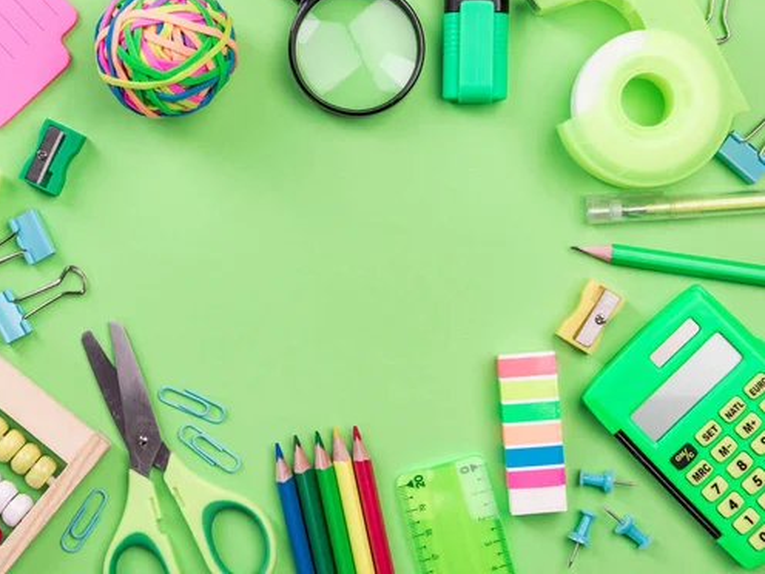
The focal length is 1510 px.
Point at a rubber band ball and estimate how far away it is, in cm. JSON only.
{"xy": [165, 48], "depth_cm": 56.2}
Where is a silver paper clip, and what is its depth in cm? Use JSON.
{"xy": [198, 398], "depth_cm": 60.4}
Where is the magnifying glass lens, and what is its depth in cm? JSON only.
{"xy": [357, 50], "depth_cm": 60.4}
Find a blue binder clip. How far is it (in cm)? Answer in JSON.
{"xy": [25, 241], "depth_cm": 60.2}
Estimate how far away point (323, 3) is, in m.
0.604
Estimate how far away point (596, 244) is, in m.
0.612
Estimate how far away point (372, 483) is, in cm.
60.0
